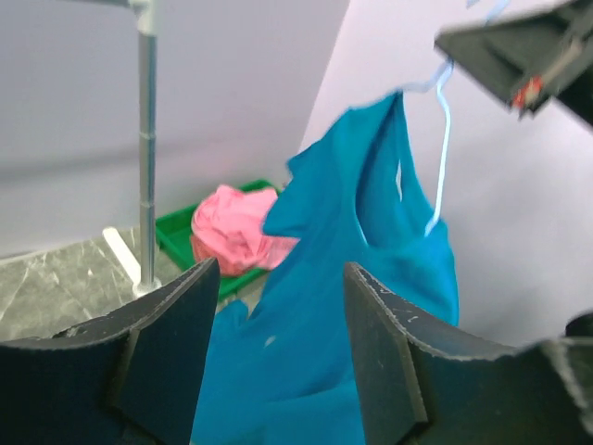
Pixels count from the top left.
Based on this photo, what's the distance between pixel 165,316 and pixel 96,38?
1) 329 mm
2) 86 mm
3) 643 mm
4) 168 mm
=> 3
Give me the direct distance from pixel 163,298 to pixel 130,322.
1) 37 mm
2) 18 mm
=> 2
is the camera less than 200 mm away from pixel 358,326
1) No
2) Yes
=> 2
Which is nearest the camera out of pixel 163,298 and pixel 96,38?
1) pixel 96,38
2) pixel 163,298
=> 2
